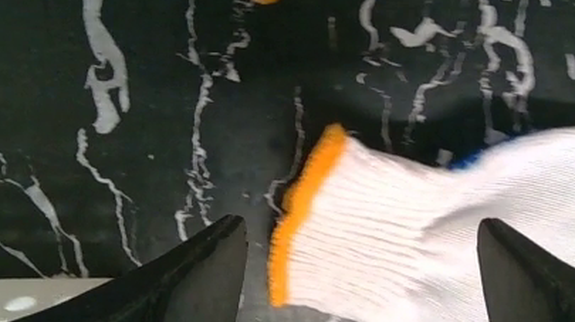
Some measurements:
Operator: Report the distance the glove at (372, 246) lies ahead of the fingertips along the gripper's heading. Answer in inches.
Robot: Approx. 1.1 inches.
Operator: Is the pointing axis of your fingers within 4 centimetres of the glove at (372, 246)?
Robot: No.
